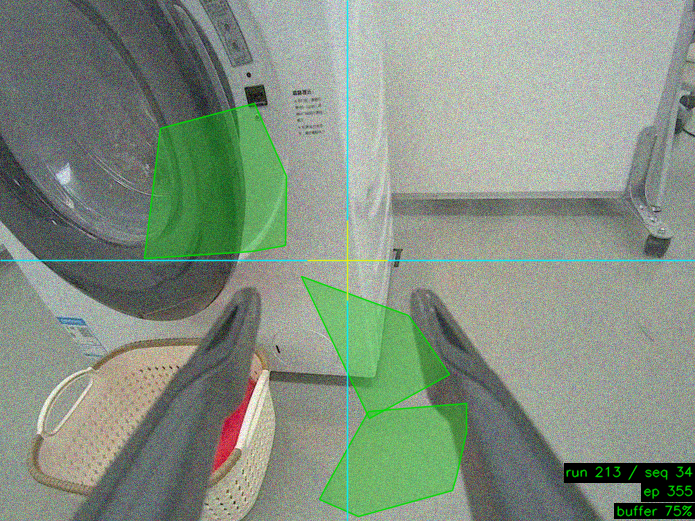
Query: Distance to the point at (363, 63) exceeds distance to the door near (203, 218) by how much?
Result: Roughly 0.135 m farther from the camera.
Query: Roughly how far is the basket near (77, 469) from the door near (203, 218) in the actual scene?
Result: Estimated: 0.402 m.
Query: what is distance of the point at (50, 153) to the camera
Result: Maybe 0.487 m.
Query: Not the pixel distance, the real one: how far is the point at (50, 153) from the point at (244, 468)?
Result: It's about 0.476 m.
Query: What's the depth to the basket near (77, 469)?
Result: Looks like 0.474 m.
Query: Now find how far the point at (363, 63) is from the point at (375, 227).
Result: Around 0.234 m.
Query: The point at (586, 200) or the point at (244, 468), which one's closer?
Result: Pretty sure it's the point at (244, 468).
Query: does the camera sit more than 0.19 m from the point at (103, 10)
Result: yes
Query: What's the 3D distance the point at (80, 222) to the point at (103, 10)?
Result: Roughly 0.319 m.
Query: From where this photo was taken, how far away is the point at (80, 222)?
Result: Depth: 0.504 m.
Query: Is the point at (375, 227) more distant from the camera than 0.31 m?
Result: yes
